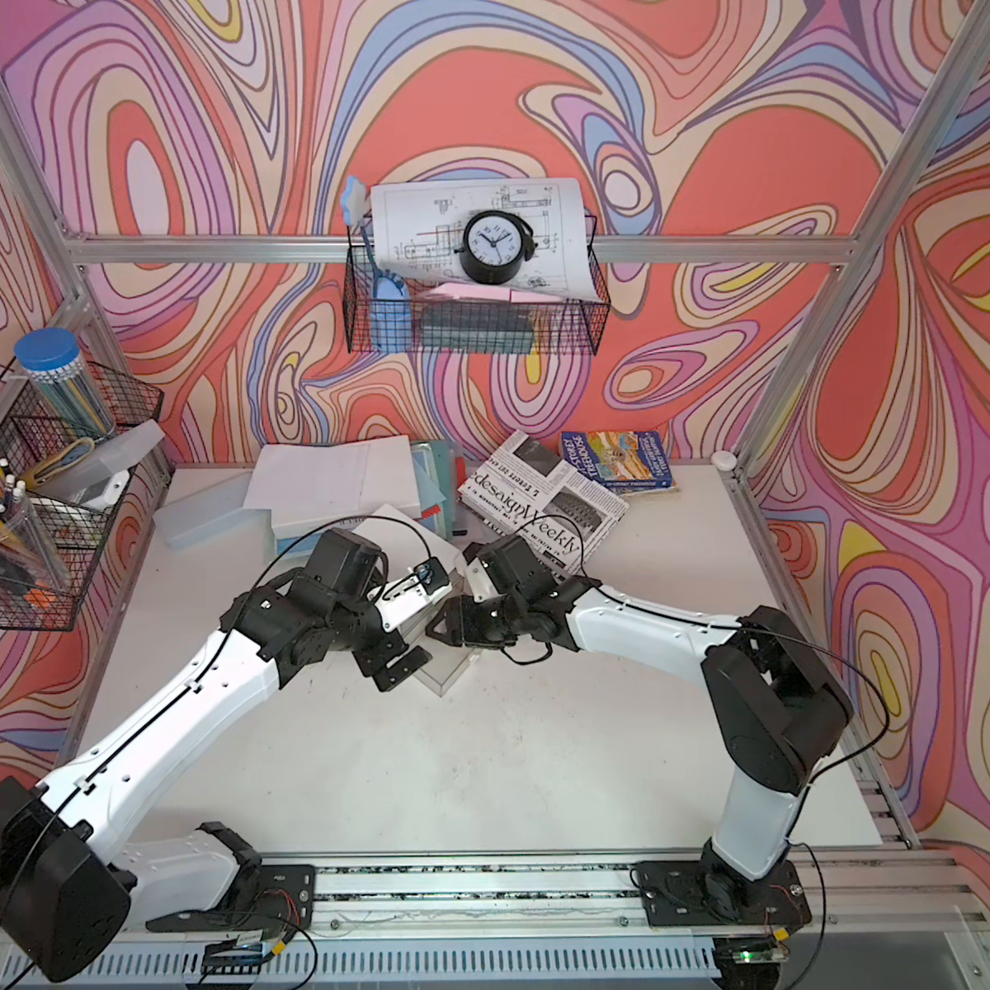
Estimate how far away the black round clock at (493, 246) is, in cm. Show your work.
Real size ≈ 9.0 cm
Opposite edges: (463, 231), (523, 261)
Size in the image = √((523 − 463)² + (261 − 231)²) = 67 px
Focal length ≈ 600 px
Depth = focal length × real size / size in the image = 600 × 9.0 / 67 = 80.6 cm
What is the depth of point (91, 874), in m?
0.387
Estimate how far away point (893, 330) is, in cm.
85.1
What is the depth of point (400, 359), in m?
1.093
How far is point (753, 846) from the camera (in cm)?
60.8
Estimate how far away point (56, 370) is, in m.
0.715
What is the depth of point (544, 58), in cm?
76.3
